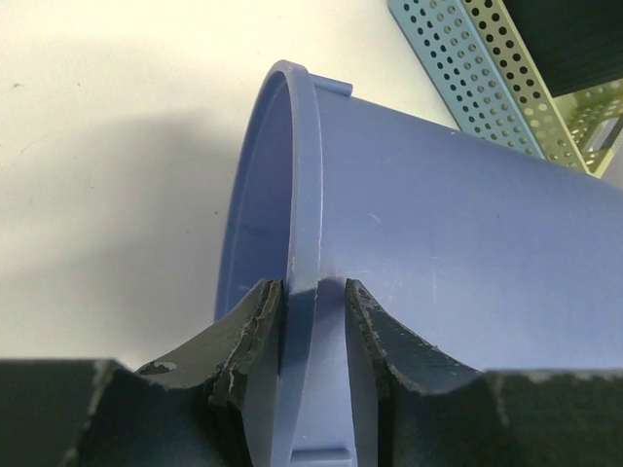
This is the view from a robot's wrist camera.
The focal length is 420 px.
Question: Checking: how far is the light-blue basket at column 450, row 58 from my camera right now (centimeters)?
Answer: 47.1 centimeters.

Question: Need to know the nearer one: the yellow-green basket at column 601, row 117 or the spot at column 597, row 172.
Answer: The spot at column 597, row 172.

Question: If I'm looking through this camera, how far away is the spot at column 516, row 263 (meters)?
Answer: 0.166 meters.

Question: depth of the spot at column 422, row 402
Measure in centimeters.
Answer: 4.2 centimeters.

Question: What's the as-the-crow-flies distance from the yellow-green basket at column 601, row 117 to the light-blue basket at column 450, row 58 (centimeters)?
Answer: 23.4 centimeters.

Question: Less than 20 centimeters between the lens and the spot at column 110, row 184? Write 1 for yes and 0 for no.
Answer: 0

